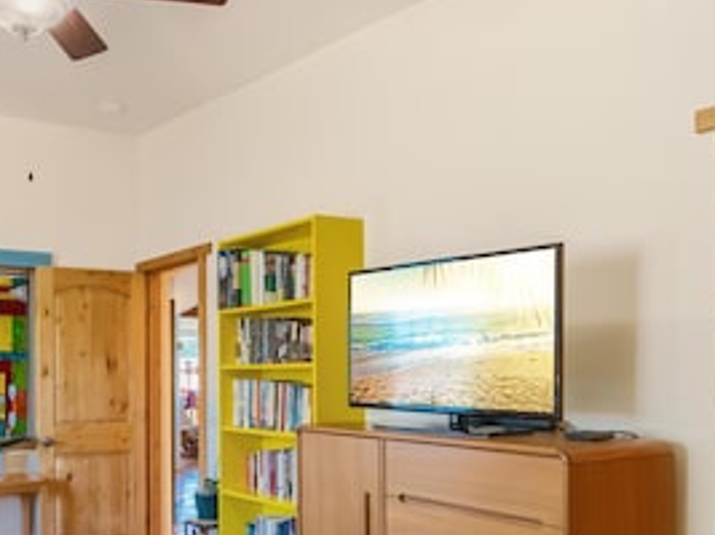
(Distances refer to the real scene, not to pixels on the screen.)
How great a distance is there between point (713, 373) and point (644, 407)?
23 cm

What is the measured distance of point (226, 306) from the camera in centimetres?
388

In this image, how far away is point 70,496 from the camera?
4.59 meters

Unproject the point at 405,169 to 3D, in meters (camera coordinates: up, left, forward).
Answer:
(0.38, -0.16, 3.52)

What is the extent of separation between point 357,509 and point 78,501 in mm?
2495

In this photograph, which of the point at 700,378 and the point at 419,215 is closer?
the point at 700,378

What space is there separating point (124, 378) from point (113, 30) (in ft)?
7.34

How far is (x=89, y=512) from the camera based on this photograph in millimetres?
4648

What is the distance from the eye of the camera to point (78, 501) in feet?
15.1

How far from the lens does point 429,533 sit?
261 centimetres

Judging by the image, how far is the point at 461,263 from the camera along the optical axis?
111 inches

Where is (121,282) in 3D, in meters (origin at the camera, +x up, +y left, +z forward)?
(-0.09, 1.50, 4.98)

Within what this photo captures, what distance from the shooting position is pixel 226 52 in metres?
3.89

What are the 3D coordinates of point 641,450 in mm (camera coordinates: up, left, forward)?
(-539, -779, 2497)

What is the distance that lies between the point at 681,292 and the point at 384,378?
970mm

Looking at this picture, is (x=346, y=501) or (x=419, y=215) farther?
(x=419, y=215)

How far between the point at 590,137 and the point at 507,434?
3.33 ft

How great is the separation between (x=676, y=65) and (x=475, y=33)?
796mm

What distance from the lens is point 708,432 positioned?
8.38ft

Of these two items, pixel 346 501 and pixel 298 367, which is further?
pixel 298 367

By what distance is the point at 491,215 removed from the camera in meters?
3.17
